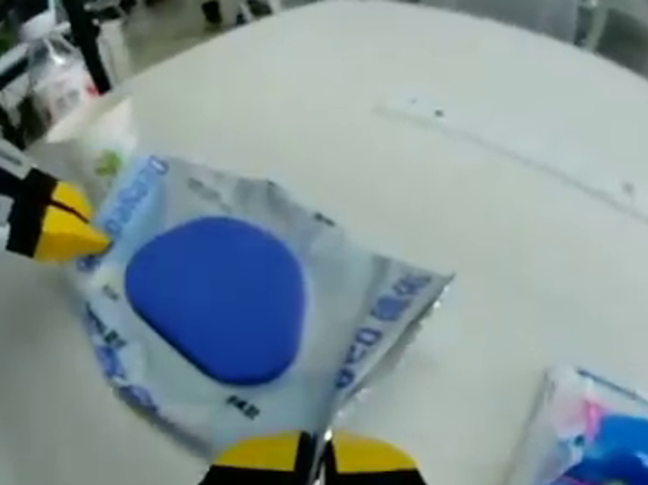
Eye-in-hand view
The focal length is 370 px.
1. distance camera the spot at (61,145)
In this image, the depth of the spot at (61,145) is roughly 20.8 cm.
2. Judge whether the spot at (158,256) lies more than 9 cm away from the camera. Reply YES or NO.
YES
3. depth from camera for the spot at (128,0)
The range from the camera to the spot at (128,0) is 351.3 cm.
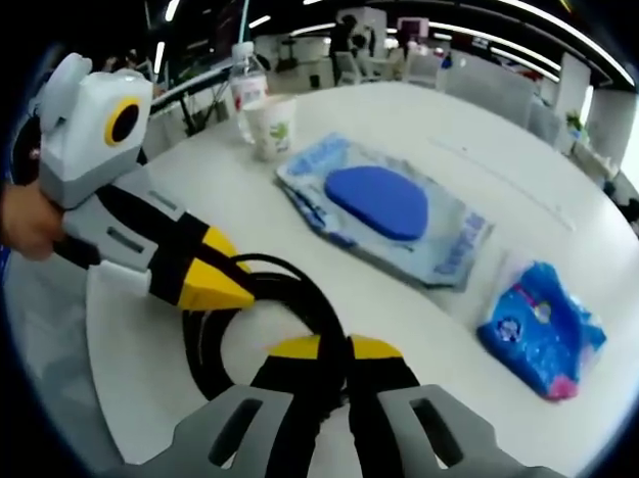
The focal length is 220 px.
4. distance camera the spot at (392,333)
In this image, the depth of the spot at (392,333) is roughly 12.4 cm.
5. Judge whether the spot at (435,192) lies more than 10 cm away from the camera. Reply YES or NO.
YES
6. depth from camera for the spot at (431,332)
The range from the camera to the spot at (431,332) is 12.0 cm.
